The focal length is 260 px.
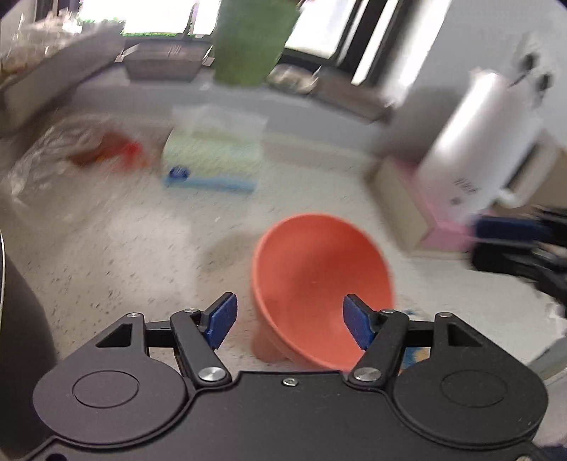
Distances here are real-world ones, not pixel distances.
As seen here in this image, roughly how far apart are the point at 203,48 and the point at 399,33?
366mm

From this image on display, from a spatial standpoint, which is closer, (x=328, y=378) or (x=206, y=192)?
(x=328, y=378)

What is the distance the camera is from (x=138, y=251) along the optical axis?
0.251 m

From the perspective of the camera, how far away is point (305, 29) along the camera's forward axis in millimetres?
456

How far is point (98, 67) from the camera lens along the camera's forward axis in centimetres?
30.0

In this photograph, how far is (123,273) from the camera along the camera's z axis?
0.230m

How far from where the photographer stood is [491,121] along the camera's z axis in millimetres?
265

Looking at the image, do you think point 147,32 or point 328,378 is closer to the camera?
point 328,378

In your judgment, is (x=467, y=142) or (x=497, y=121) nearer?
(x=497, y=121)

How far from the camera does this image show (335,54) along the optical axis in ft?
1.611

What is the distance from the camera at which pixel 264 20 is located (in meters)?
0.275

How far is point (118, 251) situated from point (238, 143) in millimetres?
201

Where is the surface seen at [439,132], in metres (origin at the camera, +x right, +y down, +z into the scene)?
(0.285, -0.193, 0.420)

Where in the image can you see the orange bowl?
(319, 284)

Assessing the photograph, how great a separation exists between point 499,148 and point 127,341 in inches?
17.24

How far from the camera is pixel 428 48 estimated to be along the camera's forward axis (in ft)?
0.999

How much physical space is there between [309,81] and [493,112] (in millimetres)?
307

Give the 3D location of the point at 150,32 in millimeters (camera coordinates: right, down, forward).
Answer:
(-299, -428, 379)
